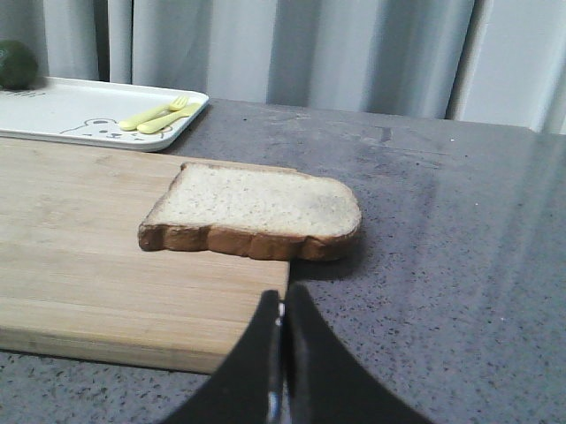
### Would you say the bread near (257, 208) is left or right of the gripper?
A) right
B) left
B

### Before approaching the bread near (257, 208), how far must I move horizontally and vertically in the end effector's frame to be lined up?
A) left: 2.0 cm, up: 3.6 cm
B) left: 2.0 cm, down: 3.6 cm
B

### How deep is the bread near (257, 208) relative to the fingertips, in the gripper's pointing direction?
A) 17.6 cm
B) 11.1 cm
A

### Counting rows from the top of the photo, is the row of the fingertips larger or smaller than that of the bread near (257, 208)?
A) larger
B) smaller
A

